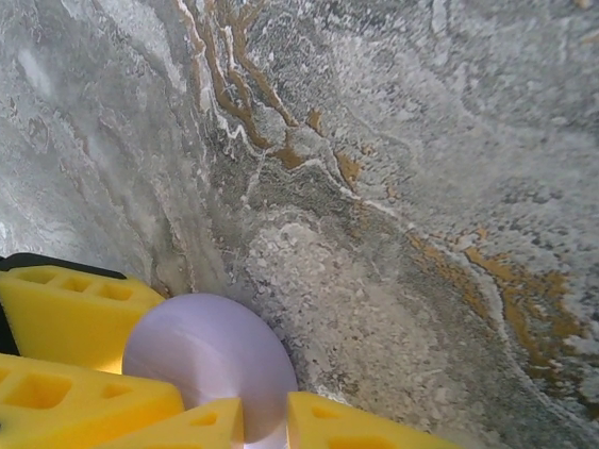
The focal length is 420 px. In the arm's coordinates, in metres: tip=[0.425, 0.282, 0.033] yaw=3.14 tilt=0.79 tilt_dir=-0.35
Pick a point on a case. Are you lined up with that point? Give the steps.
Case: pixel (206, 356)
Spot straight below the gripper: (264, 413)
Error right in the image: about -0.011 m
Error up in the image: about 0.012 m
Image right, in the arm's axes = (cos(yaw), sin(yaw)) = (cos(3.14), sin(3.14)) = (-1.000, 0.002)
Image up, in the arm's axes = (-sin(yaw), cos(yaw)) = (-0.002, -1.000)
Move = error right * image right + error up * image up = -0.011 * (-1.000, 0.002) + 0.012 * (-0.002, -1.000) = (0.011, -0.012) m
New position = tip + move = (0.425, 0.282) + (0.011, -0.012) = (0.436, 0.270) m
Distance to move = sqrt(0.011^2 + (-0.012)^2) = 0.016 m
Lined up (within 0.02 m)? 0.016 < 0.02, so yes
